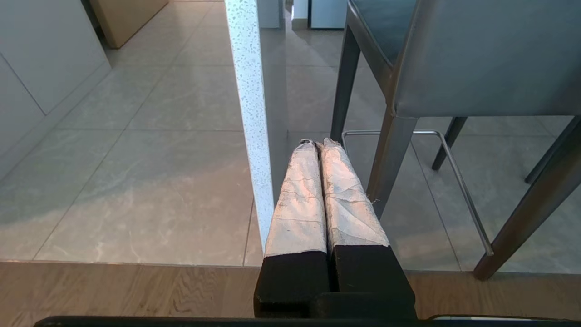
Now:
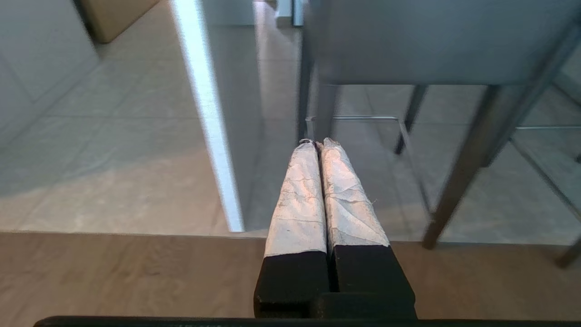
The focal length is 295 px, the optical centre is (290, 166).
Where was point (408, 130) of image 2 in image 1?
[449, 145]
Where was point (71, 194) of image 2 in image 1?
[89, 217]
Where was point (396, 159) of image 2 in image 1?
[434, 175]
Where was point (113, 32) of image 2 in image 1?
[124, 37]
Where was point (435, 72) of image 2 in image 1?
[536, 103]
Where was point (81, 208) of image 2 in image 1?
[101, 234]
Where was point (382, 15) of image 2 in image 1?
[491, 40]
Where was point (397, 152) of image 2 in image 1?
[434, 168]
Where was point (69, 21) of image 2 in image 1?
[81, 27]
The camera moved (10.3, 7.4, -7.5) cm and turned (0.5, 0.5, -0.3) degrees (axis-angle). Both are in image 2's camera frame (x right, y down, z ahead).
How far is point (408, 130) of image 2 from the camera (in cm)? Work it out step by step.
In image 1: (449, 145)
Lens distortion: small
Without the rotation = (449, 145) rotated by (-0.5, -0.5, 0.3) degrees = (446, 148)
Disparity in x = 446 - 408 = 38 px
Pixels from centre = 446 - 290 = 156 px
Depth = (focal length * move right - pixels from centre * move ahead) / disparity = (295 * 10.3 - 156 * (-7.5)) / 38 = (3038.5 - (-1170)) / 38 = 4208.5 / 38 = 110.8 cm
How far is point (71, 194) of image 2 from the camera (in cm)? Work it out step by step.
In image 1: (89, 217)
Lens distortion: small
Without the rotation = (89, 217) rotated by (-0.5, -0.5, 0.3) degrees = (85, 219)
Disparity in y = 219 - 194 = 25 px
Pixels from centre = 219 - 166 = 53 px
Depth = (focal length * move down - pixels from centre * move ahead) / disparity = (295 * 7.4 - 53 * (-7.5)) / 25 = (2183 - (-397.5)) / 25 = 2580.5 / 25 = 103.2 cm
